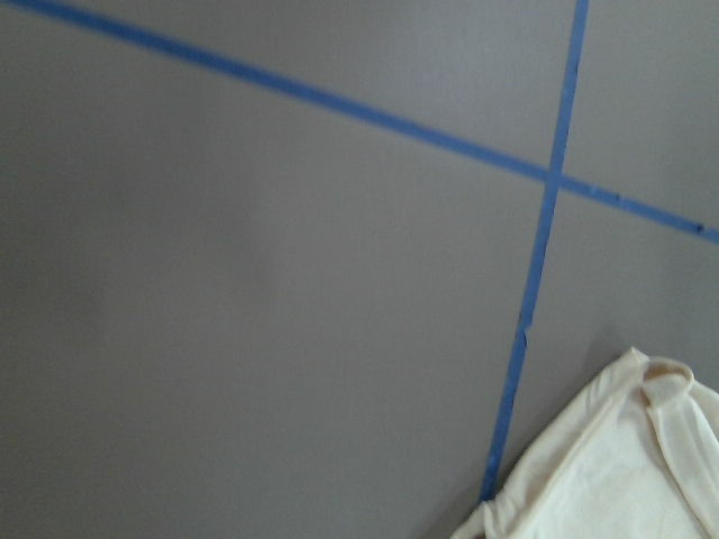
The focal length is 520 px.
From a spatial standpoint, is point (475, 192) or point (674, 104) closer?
point (475, 192)

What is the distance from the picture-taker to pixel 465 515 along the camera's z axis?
0.307 metres

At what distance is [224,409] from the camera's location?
0.266 metres

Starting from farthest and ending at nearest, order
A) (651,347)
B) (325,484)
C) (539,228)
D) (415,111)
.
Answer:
(651,347) → (539,228) → (415,111) → (325,484)

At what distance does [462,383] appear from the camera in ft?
1.014

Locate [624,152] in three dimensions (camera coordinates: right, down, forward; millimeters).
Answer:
(179, -82, 353)

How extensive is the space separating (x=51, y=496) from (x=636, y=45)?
44.3 cm

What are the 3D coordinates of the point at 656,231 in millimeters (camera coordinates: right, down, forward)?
(204, -28, 358)

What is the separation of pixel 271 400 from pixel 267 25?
201 mm

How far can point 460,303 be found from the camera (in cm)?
31.0

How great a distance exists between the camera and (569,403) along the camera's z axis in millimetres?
331

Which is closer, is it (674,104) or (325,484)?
(325,484)

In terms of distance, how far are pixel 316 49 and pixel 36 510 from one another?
269mm

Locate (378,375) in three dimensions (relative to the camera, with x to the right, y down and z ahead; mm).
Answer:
(10, 58, 293)

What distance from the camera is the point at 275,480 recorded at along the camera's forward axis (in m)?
0.274

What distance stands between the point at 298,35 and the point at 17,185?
16.1cm

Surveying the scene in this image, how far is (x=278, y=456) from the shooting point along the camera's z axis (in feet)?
0.901

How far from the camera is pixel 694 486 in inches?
13.91

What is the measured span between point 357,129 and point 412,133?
3.4 cm

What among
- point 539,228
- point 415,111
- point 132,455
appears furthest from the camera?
point 539,228

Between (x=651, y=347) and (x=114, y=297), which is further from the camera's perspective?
(x=651, y=347)

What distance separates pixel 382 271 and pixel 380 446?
0.322 ft

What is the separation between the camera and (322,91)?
0.289 metres
